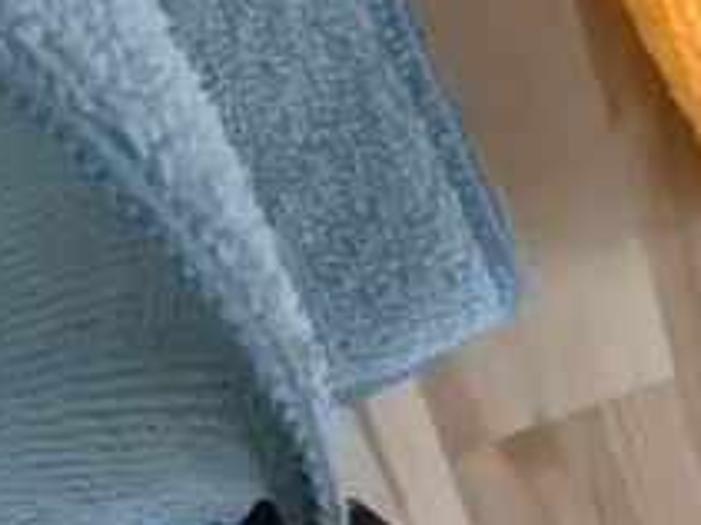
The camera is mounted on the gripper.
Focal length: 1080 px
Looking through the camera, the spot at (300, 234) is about 7.2 inches away.
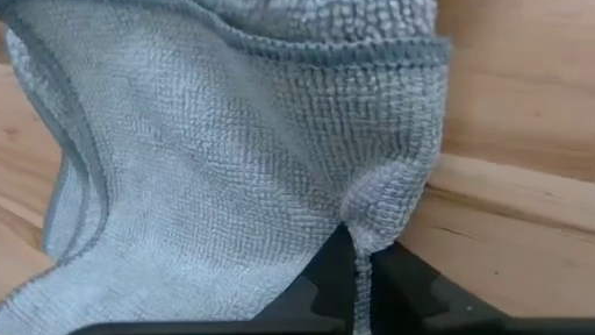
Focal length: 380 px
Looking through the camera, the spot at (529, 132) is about 3.2 inches away.
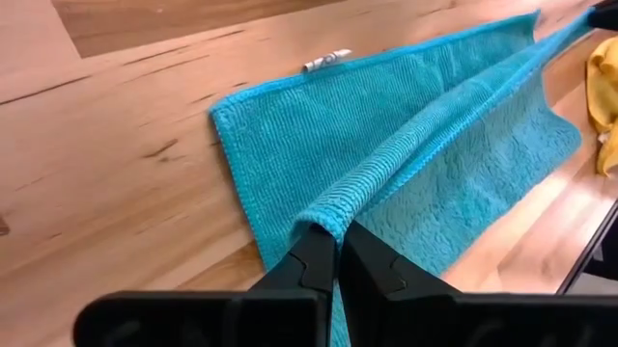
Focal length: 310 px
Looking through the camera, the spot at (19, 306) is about 4.1 inches away.
